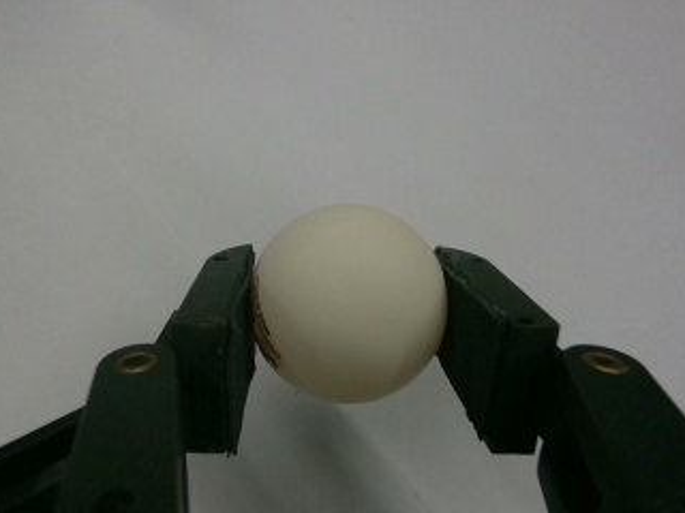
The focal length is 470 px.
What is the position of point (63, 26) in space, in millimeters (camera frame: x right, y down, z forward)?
(-124, -102, 195)

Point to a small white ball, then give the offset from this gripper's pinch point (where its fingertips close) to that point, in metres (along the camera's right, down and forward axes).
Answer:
(347, 300), offset (0.001, 0.000, -0.041)

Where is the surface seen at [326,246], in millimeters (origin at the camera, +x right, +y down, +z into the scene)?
(-3, -2, 75)

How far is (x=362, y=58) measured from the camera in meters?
0.217

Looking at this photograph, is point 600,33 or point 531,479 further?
point 600,33

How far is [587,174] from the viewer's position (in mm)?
203

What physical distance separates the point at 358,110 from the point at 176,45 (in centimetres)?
8.6

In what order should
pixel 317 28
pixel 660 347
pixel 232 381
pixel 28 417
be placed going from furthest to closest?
pixel 317 28 → pixel 660 347 → pixel 28 417 → pixel 232 381

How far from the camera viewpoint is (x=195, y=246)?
152 millimetres

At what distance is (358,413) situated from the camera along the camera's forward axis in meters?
0.135

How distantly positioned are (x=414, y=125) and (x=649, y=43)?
161 millimetres

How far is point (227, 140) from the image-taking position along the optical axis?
0.178 m

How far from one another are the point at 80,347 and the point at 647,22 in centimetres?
32.7

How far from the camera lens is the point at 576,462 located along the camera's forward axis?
0.213 ft

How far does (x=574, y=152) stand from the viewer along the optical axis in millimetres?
208

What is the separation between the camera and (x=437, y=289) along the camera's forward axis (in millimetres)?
85

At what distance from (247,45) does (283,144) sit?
0.062 meters
